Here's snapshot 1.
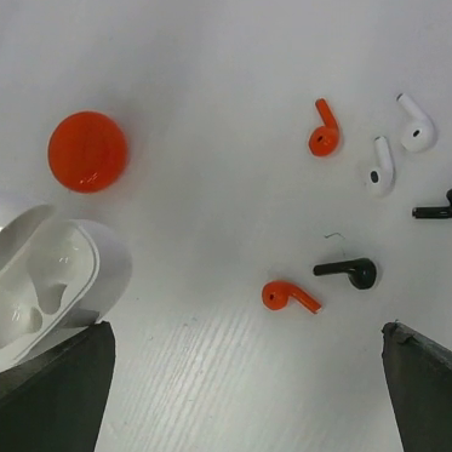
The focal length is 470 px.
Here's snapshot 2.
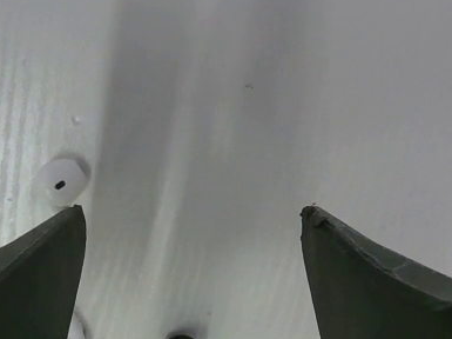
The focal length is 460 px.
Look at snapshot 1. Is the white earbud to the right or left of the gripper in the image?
right
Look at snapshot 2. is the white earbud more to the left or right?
left
